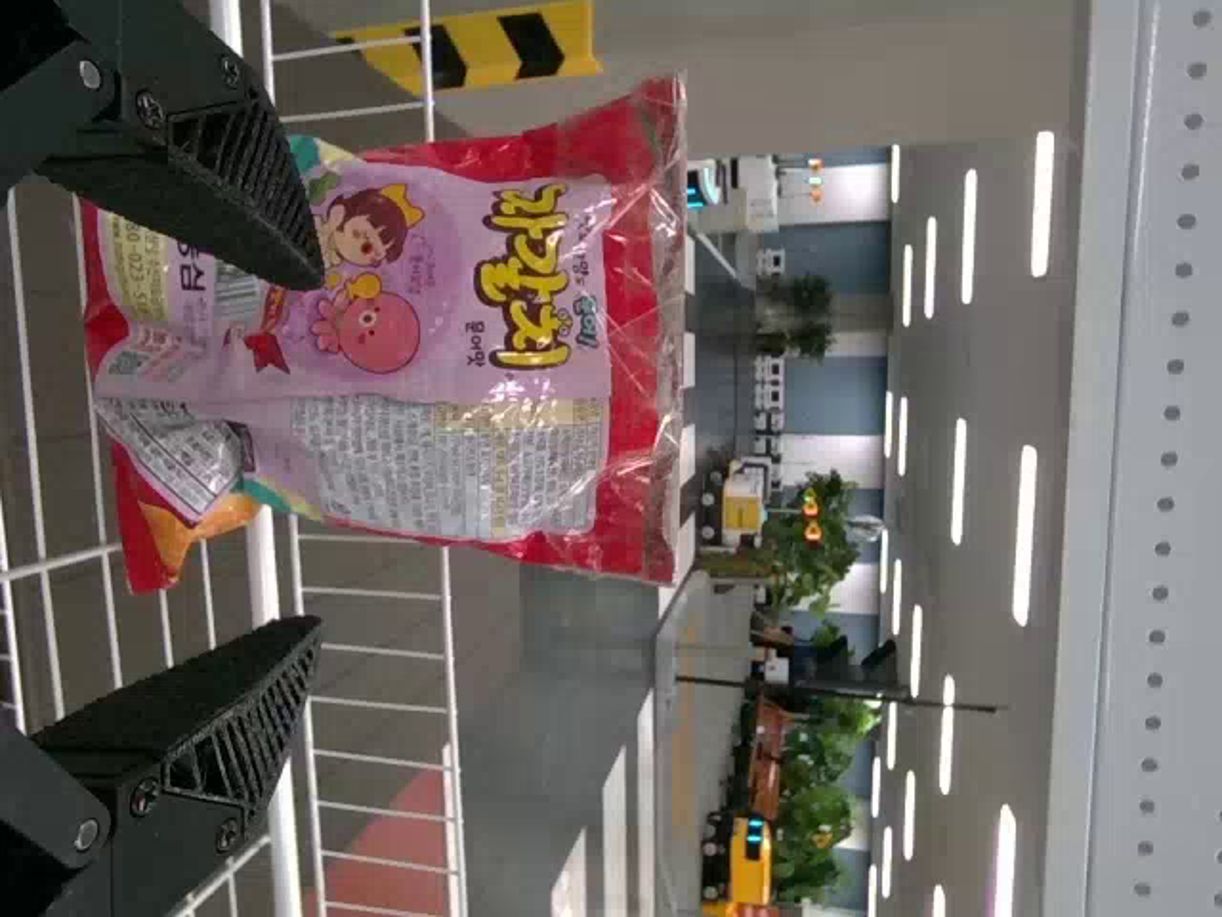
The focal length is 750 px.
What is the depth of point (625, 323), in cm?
25.7
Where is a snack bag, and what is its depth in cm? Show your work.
Position in the image: (472, 390)
Edges: (86, 338), (680, 330)
Apparent size = sqrt((680 - 86)^2 + (338 - 330)^2) = 594 px
True size ≈ 20.9 cm
Distance from the camera = focal length * true size / apparent size = 750 * 20.9 / 594 = 26.4 cm
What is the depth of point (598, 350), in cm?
25.4
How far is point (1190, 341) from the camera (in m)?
0.253
